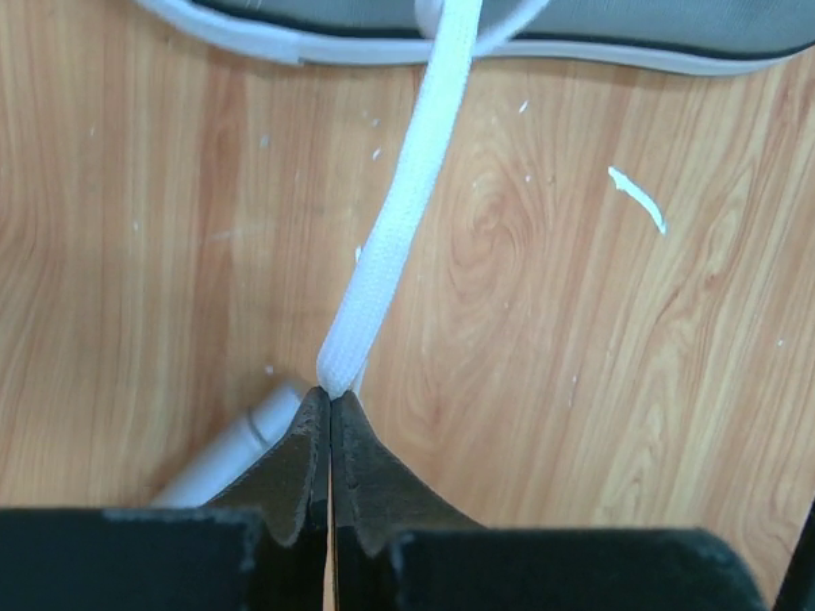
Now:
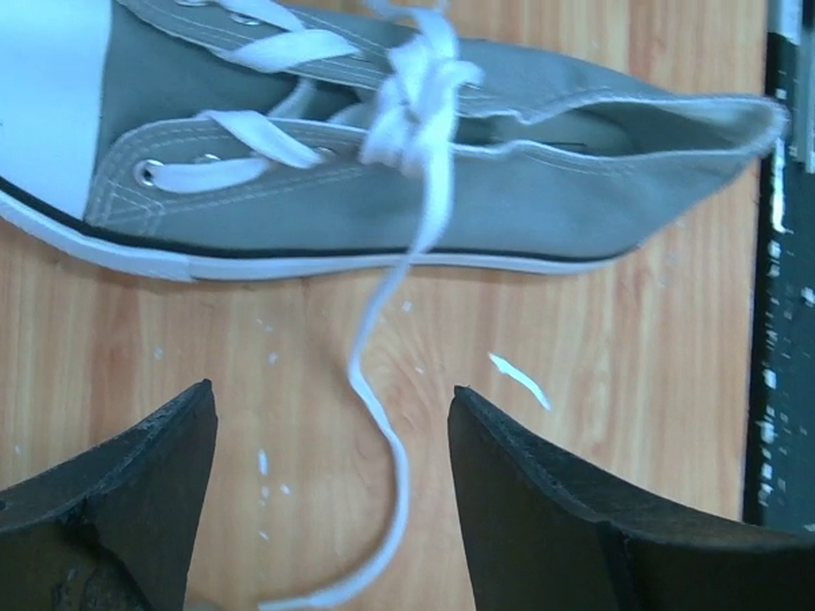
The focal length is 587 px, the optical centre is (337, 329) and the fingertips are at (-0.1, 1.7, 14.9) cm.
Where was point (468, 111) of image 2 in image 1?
out of view
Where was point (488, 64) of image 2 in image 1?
out of view
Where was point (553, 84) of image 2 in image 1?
out of view
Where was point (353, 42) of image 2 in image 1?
out of view
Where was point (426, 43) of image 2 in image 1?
out of view
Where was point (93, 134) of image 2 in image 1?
out of view
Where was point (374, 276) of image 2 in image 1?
[492, 69]
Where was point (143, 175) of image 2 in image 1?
out of view
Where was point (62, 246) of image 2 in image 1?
[172, 19]
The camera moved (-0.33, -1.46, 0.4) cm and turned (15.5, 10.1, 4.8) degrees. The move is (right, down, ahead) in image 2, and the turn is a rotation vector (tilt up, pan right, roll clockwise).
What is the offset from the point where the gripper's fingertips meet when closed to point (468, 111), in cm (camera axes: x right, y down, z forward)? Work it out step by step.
In image 1: out of view, so can't triangulate
Estimated depth: about 15.4 cm
Right of the camera = (x - centre x) * depth / focal length = (468 - 337) * 15.4 / 587 = 3.4 cm
Down from the camera = (y - centre y) * depth / focal length = (111 - 329) * 15.4 / 587 = -5.7 cm
From the fingertips = (right, down, depth) - fingertips = (3.4, -5.7, 15.4) - (-0.1, 1.7, 14.9) = (3.5, -7.4, 0.5) cm
Between the fingers? no
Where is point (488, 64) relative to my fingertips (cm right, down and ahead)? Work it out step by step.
In image 1: out of view, so can't triangulate
Estimated depth: about 17.1 cm
Right of the camera = (x - centre x) * depth / focal length = (488 - 337) * 17.1 / 587 = 4.4 cm
Down from the camera = (y - centre y) * depth / focal length = (64 - 329) * 17.1 / 587 = -7.7 cm
From the fingertips = (right, down, depth) - fingertips = (4.4, -7.7, 17.1) - (-0.1, 1.7, 14.9) = (4.5, -9.4, 2.2) cm
Between the fingers? no
